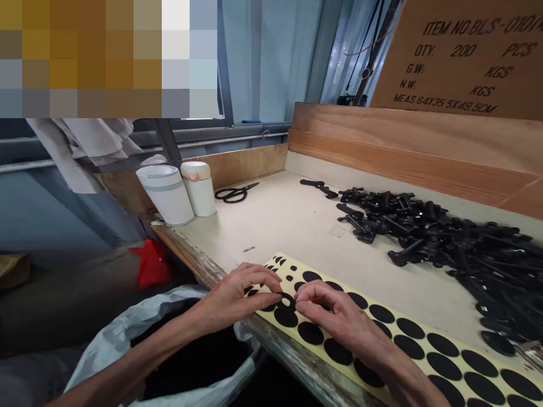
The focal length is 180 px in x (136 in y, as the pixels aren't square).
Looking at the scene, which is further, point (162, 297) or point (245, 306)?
point (162, 297)

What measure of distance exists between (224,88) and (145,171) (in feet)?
1.43

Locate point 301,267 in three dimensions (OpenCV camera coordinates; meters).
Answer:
(0.063, 0.173, 0.359)

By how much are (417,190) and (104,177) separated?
31.97 inches

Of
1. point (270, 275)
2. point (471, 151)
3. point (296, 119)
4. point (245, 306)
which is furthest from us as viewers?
point (296, 119)

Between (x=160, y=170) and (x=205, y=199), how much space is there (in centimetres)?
13.7

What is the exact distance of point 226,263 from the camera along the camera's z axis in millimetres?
366

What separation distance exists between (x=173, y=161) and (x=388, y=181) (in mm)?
643

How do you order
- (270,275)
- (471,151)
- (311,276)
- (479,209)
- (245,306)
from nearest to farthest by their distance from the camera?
(245,306) < (270,275) < (311,276) < (471,151) < (479,209)

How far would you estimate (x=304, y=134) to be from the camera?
0.68m

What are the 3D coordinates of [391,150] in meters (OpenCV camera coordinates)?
(0.364, -0.211, 0.516)

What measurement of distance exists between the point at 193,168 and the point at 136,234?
20.88 inches

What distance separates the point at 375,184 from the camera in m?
0.60

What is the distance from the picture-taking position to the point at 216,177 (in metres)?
0.59

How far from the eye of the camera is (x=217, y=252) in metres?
0.39

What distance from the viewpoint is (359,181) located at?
0.64 metres

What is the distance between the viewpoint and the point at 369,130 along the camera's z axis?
530mm

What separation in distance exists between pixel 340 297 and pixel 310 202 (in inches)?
15.92

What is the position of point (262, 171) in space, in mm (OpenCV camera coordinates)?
(-36, -180, 747)

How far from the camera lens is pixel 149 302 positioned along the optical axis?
44.2 centimetres

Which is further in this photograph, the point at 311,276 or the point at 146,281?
the point at 146,281

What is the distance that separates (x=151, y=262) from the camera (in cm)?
63.5

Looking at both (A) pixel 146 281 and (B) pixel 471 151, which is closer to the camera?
(B) pixel 471 151
